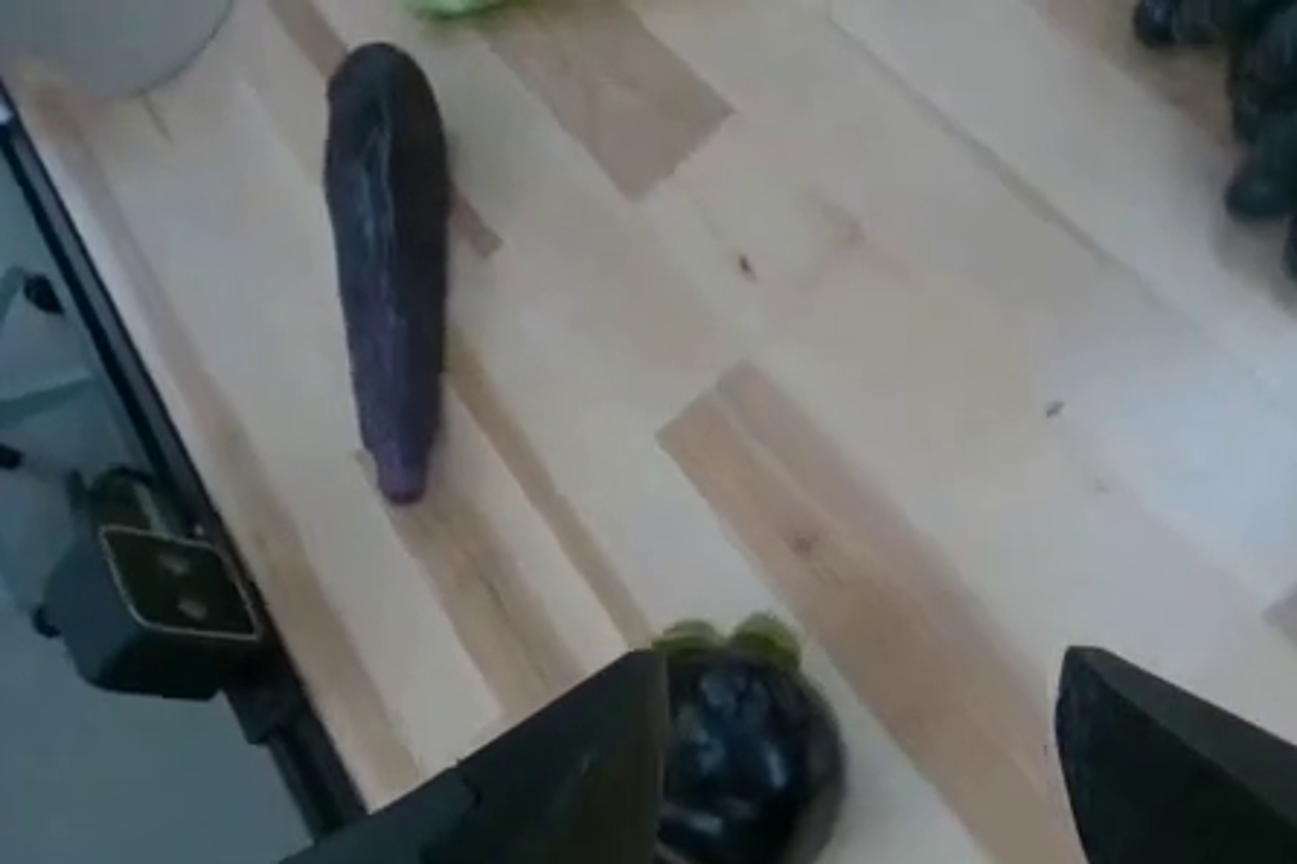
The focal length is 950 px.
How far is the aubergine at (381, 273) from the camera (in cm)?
29.9
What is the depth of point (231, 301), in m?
0.370
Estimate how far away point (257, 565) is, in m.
0.332
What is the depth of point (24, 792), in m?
1.608
